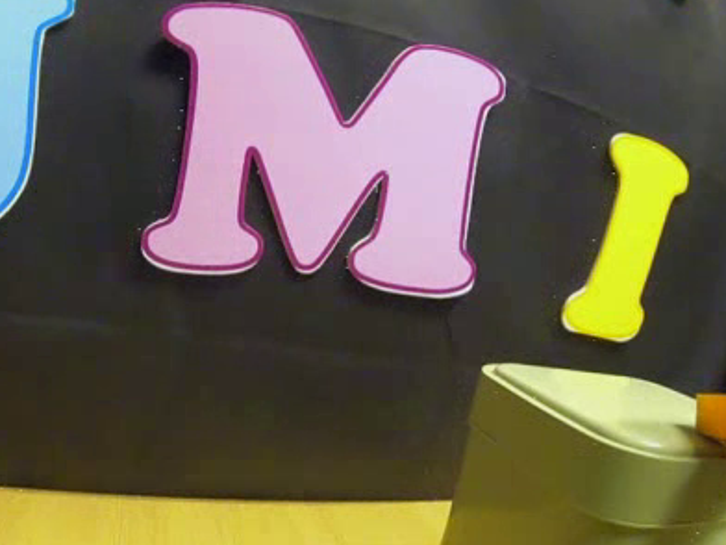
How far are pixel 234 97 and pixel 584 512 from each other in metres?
0.48

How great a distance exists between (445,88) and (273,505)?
0.58 meters

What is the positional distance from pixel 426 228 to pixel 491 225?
0.08m

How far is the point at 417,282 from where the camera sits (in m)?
0.63

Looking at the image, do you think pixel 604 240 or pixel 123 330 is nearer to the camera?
pixel 123 330

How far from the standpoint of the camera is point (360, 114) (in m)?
0.58

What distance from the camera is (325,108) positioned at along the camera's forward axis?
574 mm

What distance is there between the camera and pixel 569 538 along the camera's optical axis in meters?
0.29

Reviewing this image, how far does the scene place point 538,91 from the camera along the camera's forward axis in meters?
0.63

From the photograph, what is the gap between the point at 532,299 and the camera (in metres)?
0.66

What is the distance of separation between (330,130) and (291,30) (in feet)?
0.40

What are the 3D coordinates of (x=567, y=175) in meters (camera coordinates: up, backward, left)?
(0.133, -0.654, -0.243)

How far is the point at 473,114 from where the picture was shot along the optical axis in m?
0.61

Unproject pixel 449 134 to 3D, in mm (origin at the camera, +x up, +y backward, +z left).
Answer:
(164, -612, -99)

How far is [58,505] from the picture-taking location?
54.3cm

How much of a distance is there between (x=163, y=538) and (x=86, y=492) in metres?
0.13

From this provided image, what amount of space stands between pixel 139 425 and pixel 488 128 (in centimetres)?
52.5

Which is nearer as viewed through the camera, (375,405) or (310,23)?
(310,23)

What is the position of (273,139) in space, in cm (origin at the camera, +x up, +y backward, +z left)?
(14.6, -56.4, 7.8)

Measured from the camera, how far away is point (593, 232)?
2.198 feet

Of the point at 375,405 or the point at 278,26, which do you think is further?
the point at 375,405
